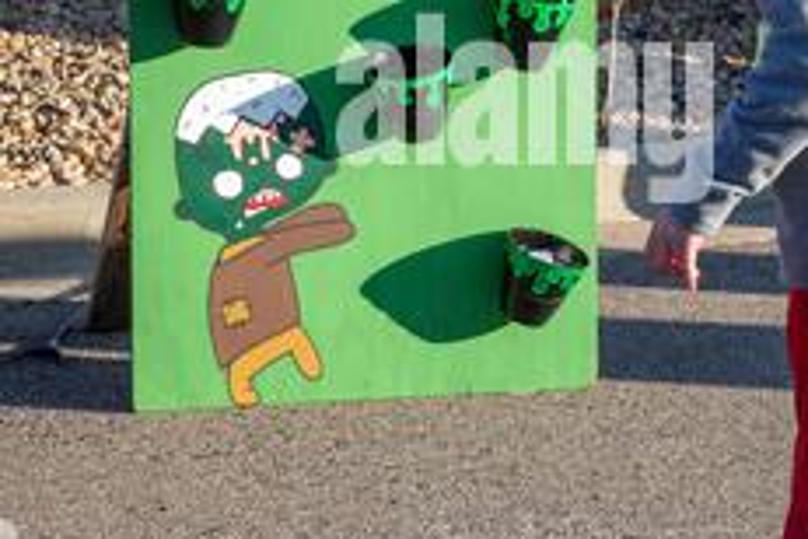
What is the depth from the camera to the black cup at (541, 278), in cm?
585.2
